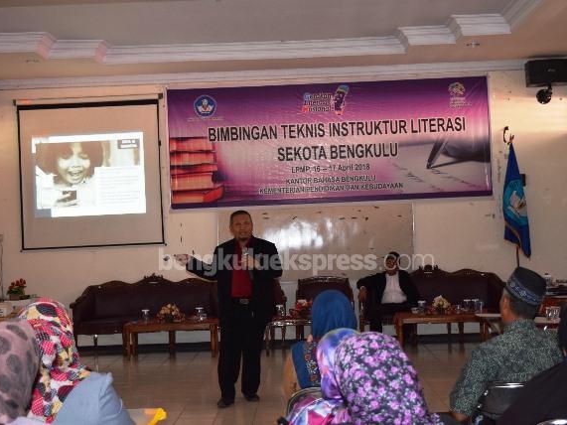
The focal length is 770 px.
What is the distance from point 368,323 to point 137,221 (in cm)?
331

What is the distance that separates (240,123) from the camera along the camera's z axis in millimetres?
10207

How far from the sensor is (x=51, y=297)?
33.3 ft

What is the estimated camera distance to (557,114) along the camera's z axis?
10188mm

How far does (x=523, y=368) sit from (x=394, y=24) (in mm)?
6241

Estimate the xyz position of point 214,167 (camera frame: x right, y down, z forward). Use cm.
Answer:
(-91, -60, 1021)

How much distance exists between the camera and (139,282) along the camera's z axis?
10.1 m

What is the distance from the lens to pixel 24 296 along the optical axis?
9.50 metres

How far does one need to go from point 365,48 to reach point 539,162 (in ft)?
9.31

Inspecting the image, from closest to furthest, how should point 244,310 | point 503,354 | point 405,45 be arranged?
point 503,354, point 244,310, point 405,45

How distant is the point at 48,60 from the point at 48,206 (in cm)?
205

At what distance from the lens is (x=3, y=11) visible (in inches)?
306

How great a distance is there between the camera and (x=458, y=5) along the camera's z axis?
8.16 m

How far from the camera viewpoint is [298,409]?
284 centimetres

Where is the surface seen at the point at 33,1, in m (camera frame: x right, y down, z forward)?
(-2.35, -1.98, 7.28)

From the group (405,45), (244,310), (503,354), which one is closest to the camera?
(503,354)

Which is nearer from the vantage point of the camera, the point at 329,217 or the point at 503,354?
the point at 503,354

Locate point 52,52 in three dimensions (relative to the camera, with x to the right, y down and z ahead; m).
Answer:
(-2.70, -1.87, 9.06)

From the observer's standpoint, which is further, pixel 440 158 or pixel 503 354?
pixel 440 158

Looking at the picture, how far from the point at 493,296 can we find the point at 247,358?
14.2 feet

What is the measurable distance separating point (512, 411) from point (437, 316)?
603 centimetres

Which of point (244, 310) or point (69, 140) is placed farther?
point (69, 140)

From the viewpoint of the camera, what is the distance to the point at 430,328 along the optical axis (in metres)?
10.1
